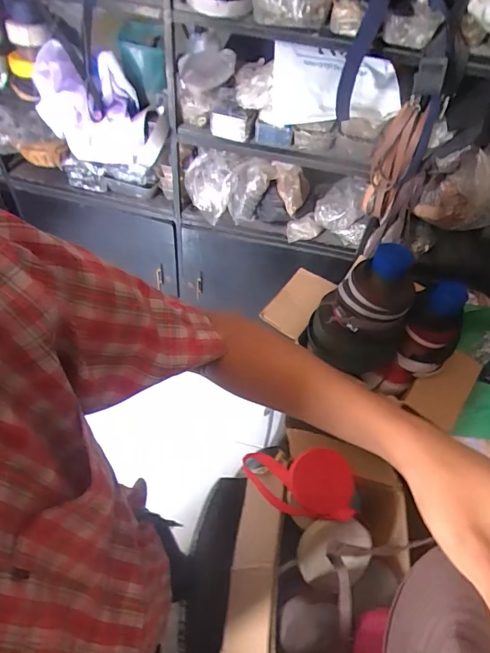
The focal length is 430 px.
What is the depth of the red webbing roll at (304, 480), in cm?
90.5
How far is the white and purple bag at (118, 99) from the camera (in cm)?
108.0
